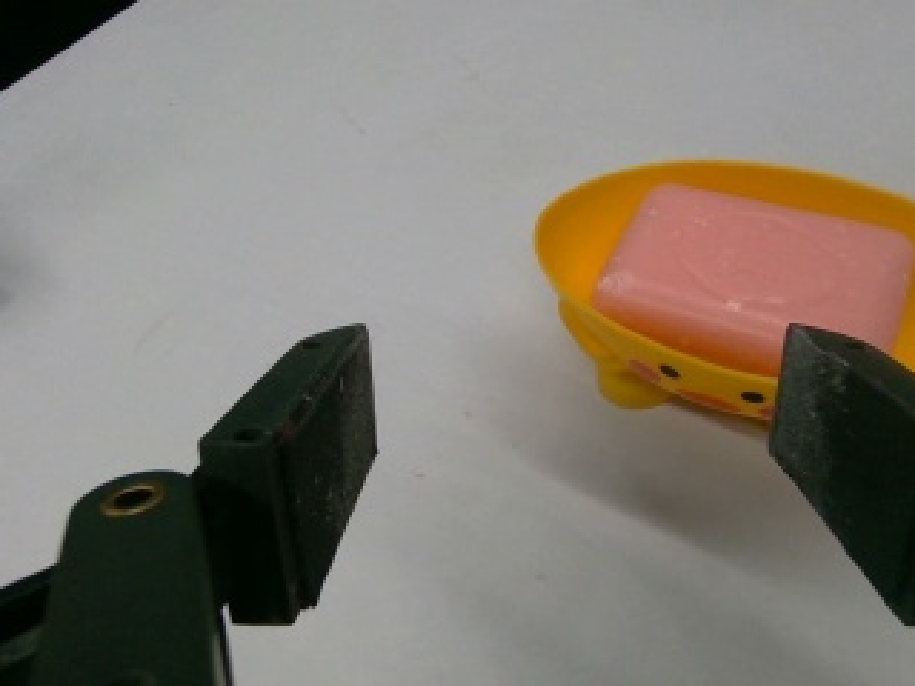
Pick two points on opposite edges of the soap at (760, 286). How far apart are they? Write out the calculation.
Actual size ≈ 7.3 cm
Endpoints: (613, 255), (898, 316)
Apparent size = sqrt((898 - 613)^2 + (316 - 255)^2) = 291 px
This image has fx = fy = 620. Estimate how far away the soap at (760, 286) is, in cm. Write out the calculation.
Depth = focal length * actual size / apparent size = 620 * 7.3 / 291 = 15.6 cm
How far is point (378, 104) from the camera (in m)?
0.352
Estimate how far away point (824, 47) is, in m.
0.307
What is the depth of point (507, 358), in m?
0.231
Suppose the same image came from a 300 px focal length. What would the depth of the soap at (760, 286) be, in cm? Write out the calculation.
Depth = focal length * actual size / apparent size = 300 * 7.3 / 291 = 7.5 cm
